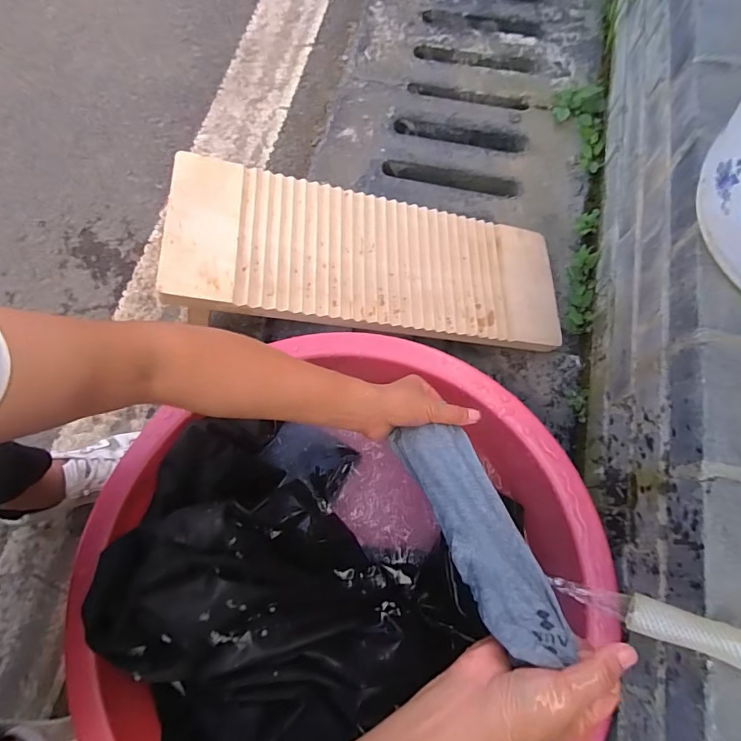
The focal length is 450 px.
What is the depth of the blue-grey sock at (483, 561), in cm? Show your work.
Edge pixels: (425, 425), (551, 668)
Actual size ≈ 24.5 cm
Size in the image = √((551 − 425)² + (668 − 425)²) = 274 px
Distance = focal length × actual size ÷ size in the image = 450 × 24.5 ÷ 274 = 40.2 cm
